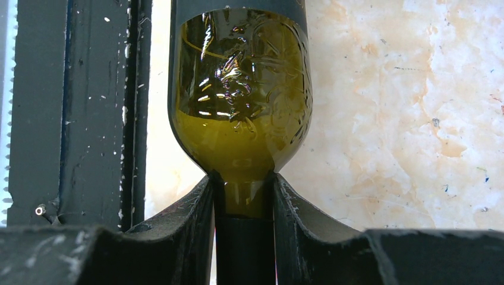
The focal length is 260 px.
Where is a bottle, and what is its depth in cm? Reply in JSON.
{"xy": [240, 100], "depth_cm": 11.1}
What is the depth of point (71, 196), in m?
0.244
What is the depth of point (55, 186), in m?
0.243
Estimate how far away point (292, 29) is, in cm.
12.0
